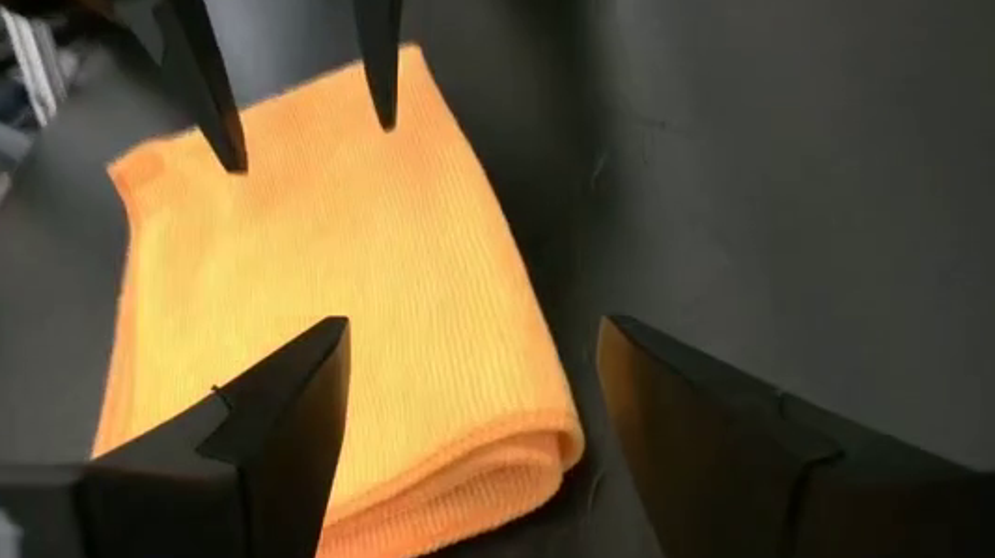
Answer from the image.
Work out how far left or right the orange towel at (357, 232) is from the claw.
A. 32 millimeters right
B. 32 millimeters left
B. 32 millimeters left

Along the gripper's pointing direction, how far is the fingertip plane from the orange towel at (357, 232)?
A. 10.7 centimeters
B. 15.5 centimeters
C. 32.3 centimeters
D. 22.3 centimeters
A. 10.7 centimeters

